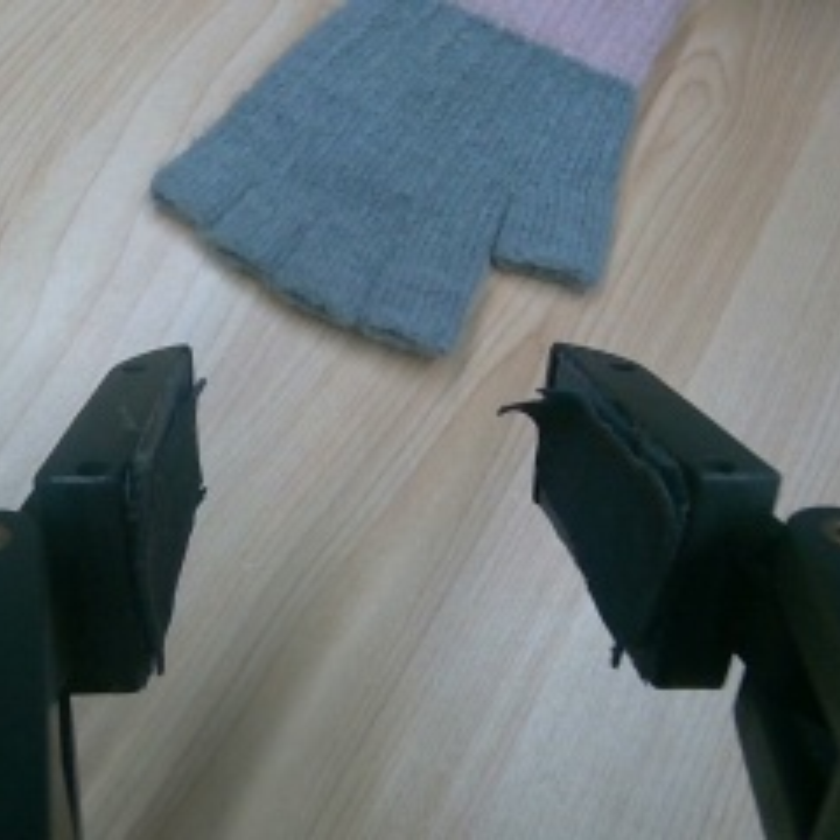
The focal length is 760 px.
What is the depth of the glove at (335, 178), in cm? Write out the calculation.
Physical size ~ 13.0 cm
Opposite edges: (155, 178), (617, 178)
Apparent size = 617 - 155 = 462 px
Depth = focal length * physical size / apparent size = 760 * 13.0 / 462 = 21.4 cm
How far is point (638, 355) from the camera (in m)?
0.20
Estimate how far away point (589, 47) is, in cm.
23.6
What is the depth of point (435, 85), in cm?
22.5
